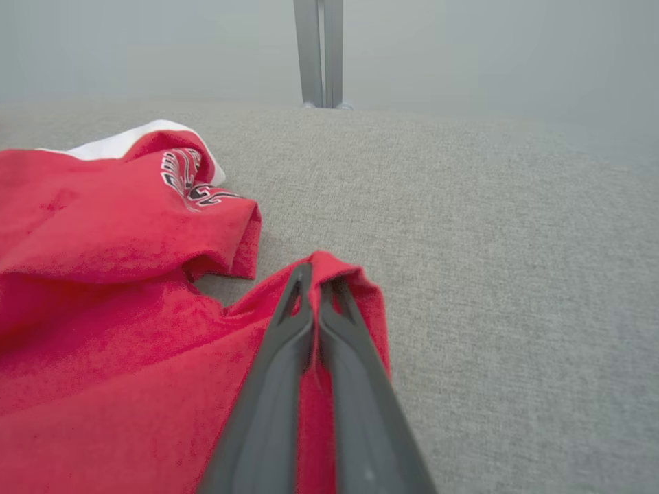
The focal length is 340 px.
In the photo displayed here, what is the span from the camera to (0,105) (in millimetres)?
384

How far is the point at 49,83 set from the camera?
27.90 inches

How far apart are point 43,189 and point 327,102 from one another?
537 millimetres

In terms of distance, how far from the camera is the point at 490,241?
0.644 ft

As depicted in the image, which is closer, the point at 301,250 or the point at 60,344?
the point at 60,344

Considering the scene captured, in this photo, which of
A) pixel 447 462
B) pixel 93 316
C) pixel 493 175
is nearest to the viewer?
pixel 447 462

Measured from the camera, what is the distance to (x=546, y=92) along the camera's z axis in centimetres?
54.4

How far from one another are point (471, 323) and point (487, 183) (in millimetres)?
113

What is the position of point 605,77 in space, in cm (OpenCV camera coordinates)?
(40.4, -24.9, 51.1)

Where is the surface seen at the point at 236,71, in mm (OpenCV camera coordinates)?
(-172, -328, 615)

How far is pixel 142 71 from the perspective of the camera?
2.125 ft

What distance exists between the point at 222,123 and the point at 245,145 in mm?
57

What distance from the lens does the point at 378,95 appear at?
0.601m

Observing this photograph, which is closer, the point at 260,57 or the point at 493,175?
the point at 493,175

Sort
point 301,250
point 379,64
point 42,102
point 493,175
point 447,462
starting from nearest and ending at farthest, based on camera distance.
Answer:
point 447,462, point 301,250, point 493,175, point 42,102, point 379,64

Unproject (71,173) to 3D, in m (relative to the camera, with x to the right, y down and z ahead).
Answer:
(-0.153, -0.044, 0.187)

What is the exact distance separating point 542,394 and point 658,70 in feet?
1.981

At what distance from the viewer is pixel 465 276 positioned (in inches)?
7.06

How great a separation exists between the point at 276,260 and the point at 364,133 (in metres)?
0.158

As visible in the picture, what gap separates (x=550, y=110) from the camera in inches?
22.04

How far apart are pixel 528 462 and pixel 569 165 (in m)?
0.210

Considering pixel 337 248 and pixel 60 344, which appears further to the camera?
pixel 337 248

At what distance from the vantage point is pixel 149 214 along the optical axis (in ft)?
0.431
